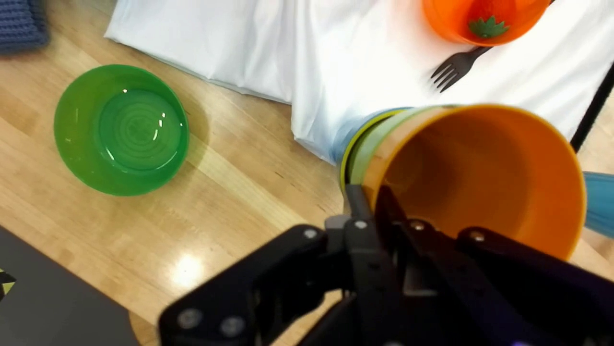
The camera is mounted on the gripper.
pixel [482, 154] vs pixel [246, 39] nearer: Pixel [482, 154].
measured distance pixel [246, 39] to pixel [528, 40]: 297 millimetres.
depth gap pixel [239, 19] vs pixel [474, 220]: 145 millimetres.
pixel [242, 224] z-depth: 391 millimetres.
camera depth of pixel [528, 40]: 375 millimetres.
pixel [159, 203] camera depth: 382 millimetres.
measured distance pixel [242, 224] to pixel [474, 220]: 250 millimetres.
